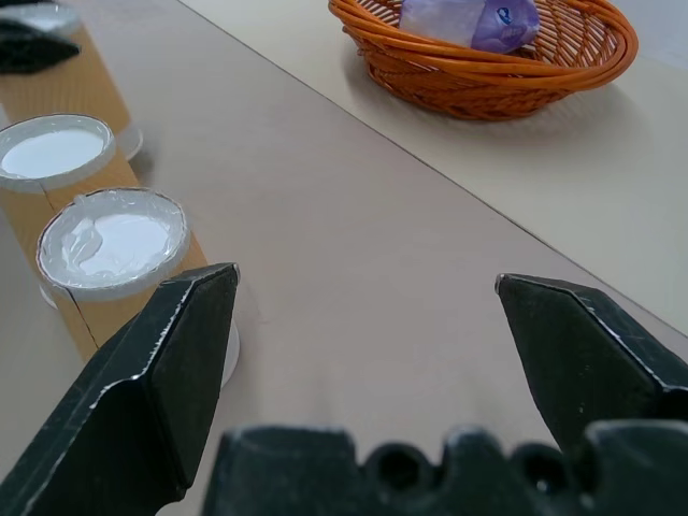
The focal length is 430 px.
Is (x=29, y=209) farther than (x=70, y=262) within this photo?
Yes

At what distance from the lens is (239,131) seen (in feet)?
1.16

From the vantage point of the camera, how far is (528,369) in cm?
9.1

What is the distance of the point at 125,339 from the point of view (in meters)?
0.06

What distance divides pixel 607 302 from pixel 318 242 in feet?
0.67

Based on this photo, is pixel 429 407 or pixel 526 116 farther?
pixel 526 116

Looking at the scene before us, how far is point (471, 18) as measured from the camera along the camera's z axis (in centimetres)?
38.0

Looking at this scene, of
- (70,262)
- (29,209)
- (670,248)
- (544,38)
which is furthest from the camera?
(544,38)

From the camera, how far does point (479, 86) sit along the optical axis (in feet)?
1.08

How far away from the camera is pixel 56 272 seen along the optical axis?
5.76 inches

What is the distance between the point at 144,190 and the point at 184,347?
0.13 m

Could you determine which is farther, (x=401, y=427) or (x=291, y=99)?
(x=291, y=99)

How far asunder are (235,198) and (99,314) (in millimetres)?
155

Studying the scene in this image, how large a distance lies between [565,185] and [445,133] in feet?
0.34

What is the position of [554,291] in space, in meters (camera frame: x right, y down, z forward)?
(0.041, 0.007, 0.081)

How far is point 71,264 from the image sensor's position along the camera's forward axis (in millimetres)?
150

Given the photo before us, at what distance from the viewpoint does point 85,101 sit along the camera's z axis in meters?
0.28

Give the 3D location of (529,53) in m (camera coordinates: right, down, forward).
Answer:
(0.197, -0.212, 0.438)

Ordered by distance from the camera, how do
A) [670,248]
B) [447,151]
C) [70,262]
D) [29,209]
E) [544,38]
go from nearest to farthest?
[70,262] → [29,209] → [670,248] → [447,151] → [544,38]

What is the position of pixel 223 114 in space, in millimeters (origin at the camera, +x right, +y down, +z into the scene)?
(-101, -125, 372)

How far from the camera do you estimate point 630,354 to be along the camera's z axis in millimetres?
63

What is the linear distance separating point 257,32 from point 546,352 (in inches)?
20.74

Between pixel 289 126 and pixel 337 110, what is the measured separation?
0.05m
